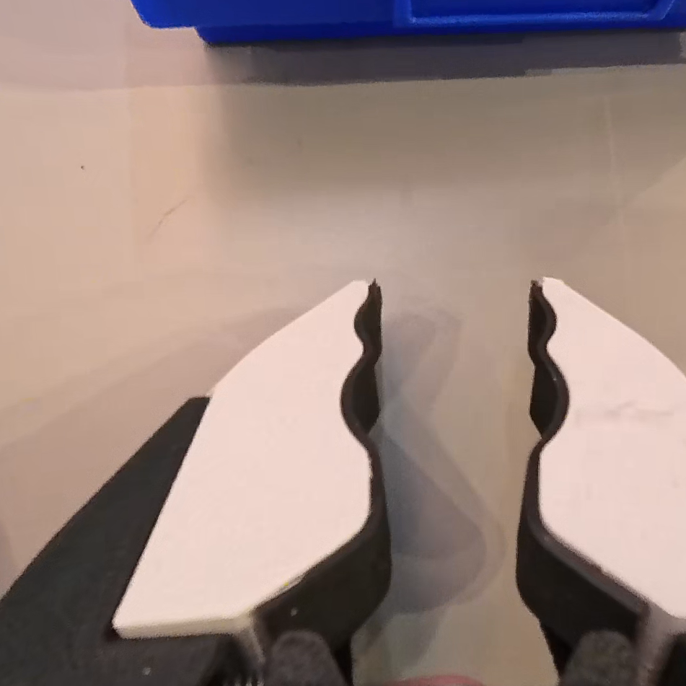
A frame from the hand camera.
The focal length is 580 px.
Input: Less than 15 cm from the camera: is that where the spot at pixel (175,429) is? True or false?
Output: true
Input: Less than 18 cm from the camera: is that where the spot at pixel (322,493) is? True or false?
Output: true
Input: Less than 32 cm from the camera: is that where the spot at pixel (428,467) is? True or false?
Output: true
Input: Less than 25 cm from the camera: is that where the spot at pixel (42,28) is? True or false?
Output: true
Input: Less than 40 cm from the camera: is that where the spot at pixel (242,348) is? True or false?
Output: true
